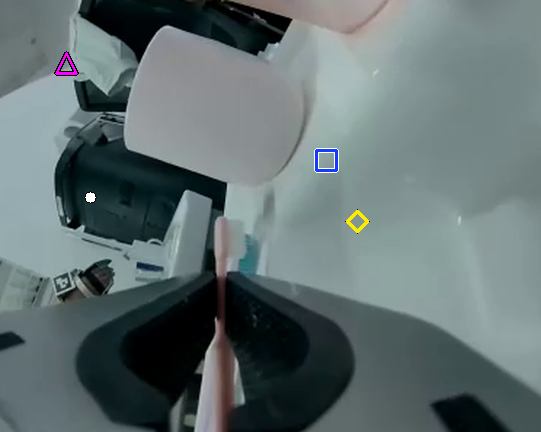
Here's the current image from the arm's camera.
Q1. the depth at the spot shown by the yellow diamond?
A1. The spot shown by the yellow diamond lies at roughly 81 mm from the camera.

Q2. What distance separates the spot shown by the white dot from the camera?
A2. In camera coordinates, the spot shown by the white dot has a depth of 764 mm.

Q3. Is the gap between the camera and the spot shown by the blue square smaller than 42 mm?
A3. No

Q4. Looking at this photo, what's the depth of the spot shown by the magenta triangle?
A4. The depth at the spot shown by the magenta triangle is 3220 mm.

